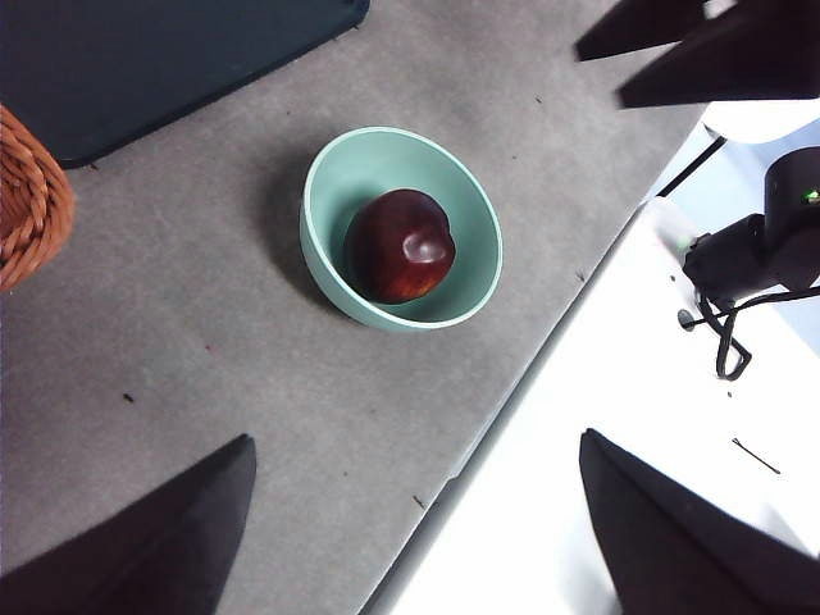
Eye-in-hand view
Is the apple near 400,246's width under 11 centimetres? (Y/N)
Y
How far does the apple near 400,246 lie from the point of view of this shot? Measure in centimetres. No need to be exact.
31
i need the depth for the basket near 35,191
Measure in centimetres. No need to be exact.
23
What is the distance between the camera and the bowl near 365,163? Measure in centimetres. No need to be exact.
35
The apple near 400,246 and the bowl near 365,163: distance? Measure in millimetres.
67
